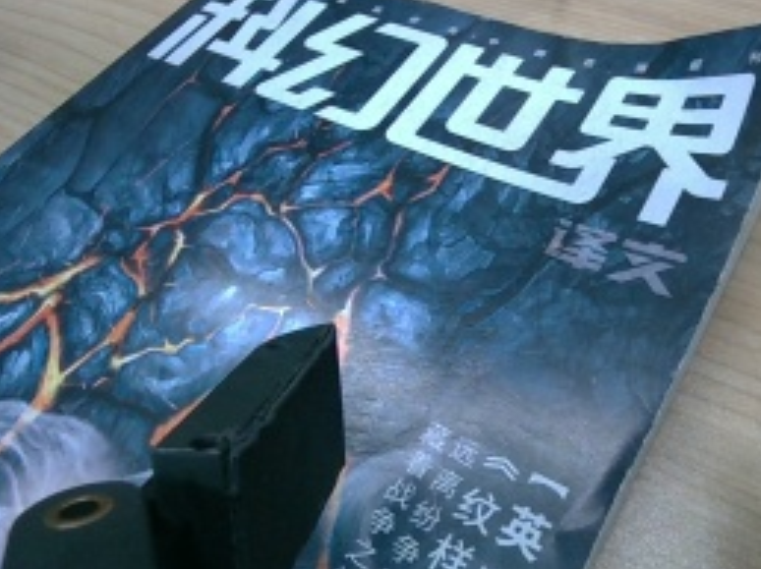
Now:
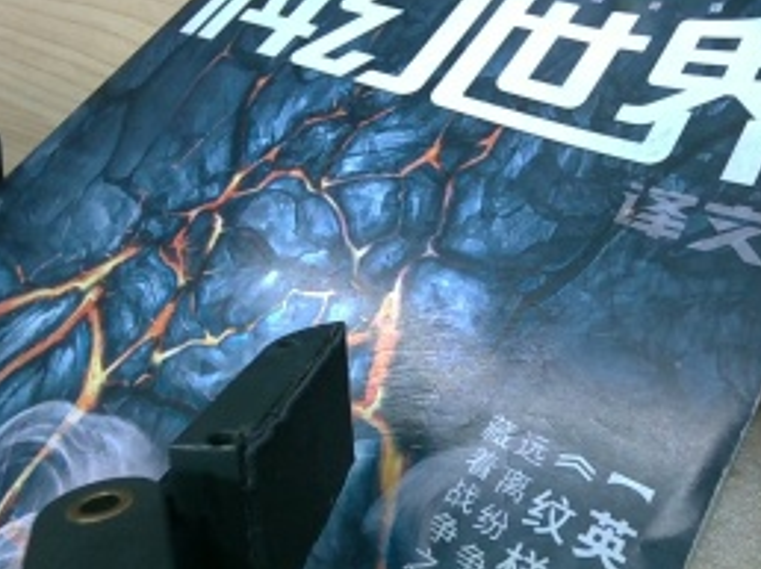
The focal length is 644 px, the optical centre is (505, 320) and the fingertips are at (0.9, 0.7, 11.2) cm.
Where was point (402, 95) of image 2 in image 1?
[359, 131]
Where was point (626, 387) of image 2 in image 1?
[548, 399]
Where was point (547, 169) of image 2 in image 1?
[487, 204]
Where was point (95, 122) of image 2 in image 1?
[59, 136]
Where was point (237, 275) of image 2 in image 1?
[197, 288]
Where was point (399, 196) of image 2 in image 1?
[353, 223]
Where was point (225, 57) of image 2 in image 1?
[192, 84]
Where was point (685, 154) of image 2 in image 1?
[609, 196]
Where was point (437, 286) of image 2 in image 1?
[384, 306]
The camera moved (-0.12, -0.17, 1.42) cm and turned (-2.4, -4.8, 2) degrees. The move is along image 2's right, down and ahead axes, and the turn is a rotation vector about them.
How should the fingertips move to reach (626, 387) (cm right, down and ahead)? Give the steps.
Match in image 1: (548, 399)
Lens distortion: small
Without the rotation = (548, 399) rotated by (2.4, 4.8, -2) degrees = (605, 370)
Disparity in x = 605 - 626 = -21 px
Pixels from centre = 605 - 505 = 100 px
Depth = (focal length * move right - pixels from centre * move ahead) / disparity = (644 * (-0.12) - 100 * 1.42) / (-21) = (-77.28 - 142) / (-21) = -219.28 / (-21) = 10.4 cm
Right of the camera = (x - centre x) * depth / focal length = (626 - 505) * 10.4 / 644 = 2.0 cm
Down from the camera = (y - centre y) * depth / focal length = (387 - 320) * 10.4 / 644 = 1.1 cm
Offset = (right, down, depth) - fingertips = (2.0, 1.1, 10.4) - (0.9, 0.7, 11.2) = (1.1, 0.4, -0.8) cm
Between the fingers? yes
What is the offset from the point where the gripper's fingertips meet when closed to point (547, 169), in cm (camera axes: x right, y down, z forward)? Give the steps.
Match in image 1: (487, 204)
Lens distortion: small
Without the rotation = (487, 204) rotated by (2.4, 4.8, -2) degrees = (537, 176)
Disparity in x = 537 - 547 = -10 px
Pixels from centre = 537 - 505 = 32 px
Depth = (focal length * move right - pixels from centre * move ahead) / disparity = (644 * (-0.12) - 32 * 1.42) / (-10) = (-77.28 - 45.44) / (-10) = -122.72 / (-10) = 12.3 cm
Right of the camera = (x - centre x) * depth / focal length = (547 - 505) * 12.3 / 644 = 0.8 cm
Down from the camera = (y - centre y) * depth / focal length = (169 - 320) * 12.3 / 644 = -2.9 cm
Offset = (right, down, depth) - fingertips = (0.8, -2.9, 12.3) - (0.9, 0.7, 11.2) = (-0.1, -3.6, 1.1) cm
Between the fingers? no
